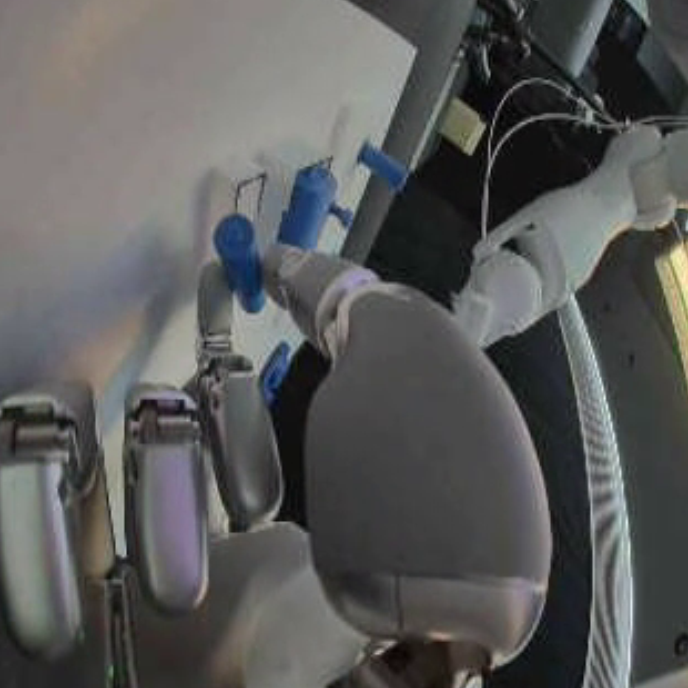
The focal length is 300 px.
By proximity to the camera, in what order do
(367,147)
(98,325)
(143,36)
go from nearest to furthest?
(143,36), (98,325), (367,147)

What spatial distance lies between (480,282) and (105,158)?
374 millimetres

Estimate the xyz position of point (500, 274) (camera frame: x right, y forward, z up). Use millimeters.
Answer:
(189, 339, 66)

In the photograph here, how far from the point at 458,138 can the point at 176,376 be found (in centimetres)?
198.9

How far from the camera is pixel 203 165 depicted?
93mm

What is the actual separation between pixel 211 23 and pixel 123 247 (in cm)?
6.4

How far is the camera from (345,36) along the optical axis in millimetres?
131

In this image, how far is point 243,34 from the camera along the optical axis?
3.01 inches

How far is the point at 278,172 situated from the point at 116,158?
0.244ft

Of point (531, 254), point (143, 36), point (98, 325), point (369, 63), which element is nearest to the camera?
point (143, 36)

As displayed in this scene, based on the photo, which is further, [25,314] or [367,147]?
[367,147]

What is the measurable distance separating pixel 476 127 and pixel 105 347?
6.747 feet

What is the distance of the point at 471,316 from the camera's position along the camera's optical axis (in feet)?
1.145

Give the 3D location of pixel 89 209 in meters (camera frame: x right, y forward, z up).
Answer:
(-0.067, 0.058, 0.031)

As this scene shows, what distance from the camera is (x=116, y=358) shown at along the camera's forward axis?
0.096m

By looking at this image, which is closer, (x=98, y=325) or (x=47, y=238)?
(x=47, y=238)

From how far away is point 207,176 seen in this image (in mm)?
98

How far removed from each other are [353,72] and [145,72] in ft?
0.472

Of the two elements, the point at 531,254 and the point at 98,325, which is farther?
the point at 531,254

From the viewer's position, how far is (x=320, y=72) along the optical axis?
5.10 inches

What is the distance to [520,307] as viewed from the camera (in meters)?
0.331

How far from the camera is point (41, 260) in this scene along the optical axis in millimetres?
49

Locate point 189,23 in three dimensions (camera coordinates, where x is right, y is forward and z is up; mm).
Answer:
(-38, 57, 73)
